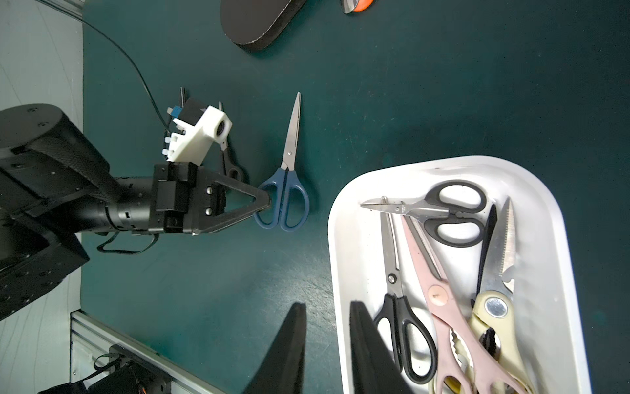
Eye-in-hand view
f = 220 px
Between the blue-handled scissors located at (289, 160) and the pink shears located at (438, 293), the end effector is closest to the pink shears.
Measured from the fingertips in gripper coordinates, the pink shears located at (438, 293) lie 4.3 in right, 3.1 in down and 3.2 in forward.
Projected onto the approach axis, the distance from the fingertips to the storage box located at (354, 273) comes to 4.5 in.
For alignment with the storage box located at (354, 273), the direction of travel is right.
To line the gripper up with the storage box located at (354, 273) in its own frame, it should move 1.5 in right and 3.5 in down.
